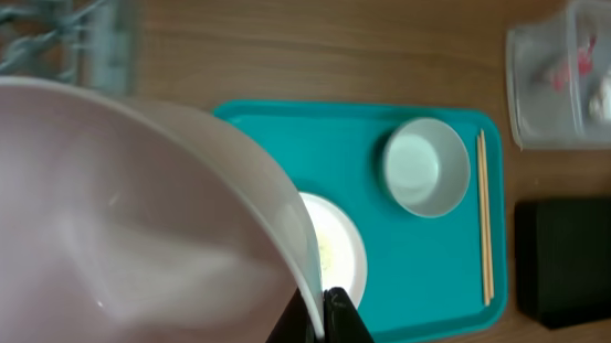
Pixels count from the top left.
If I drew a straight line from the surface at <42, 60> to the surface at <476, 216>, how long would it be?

551 millimetres

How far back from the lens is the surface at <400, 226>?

470 millimetres

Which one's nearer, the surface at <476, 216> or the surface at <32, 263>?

The surface at <32, 263>

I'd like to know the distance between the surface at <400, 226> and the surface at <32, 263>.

418 millimetres

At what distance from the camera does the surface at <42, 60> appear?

361 millimetres

